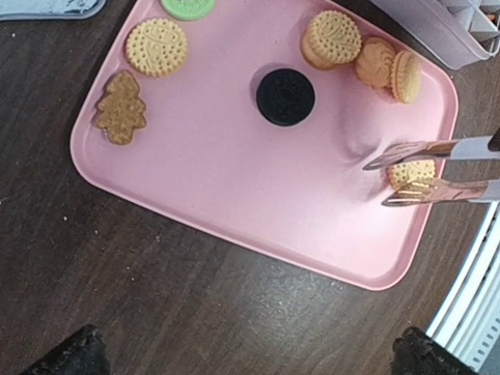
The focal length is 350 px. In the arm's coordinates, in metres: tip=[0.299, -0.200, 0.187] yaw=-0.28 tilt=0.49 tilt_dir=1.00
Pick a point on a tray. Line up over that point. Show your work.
Tray: pixel (289, 194)
Spot straight below the gripper: (215, 247)
Error right in the picture ≈ 0.059 m
Error up in the picture ≈ 0.043 m
Picture right, in the arm's axes = (cos(yaw), sin(yaw)) = (cos(-0.28), sin(-0.28)) = (0.961, -0.276)
Picture up, in the arm's axes = (-sin(yaw), cos(yaw)) = (0.276, 0.961)
Move = error right × picture right + error up × picture up = 0.059 × (0.961, -0.276) + 0.043 × (0.276, 0.961) = (0.069, 0.025) m
Goal = tip + move = (0.299, -0.200) + (0.069, 0.025) = (0.368, -0.175) m
Distance to move = √(0.069² + 0.025²) = 0.073 m
Lined up to begin with (within 0.02 m)? 0.073 ≥ 0.02, so no
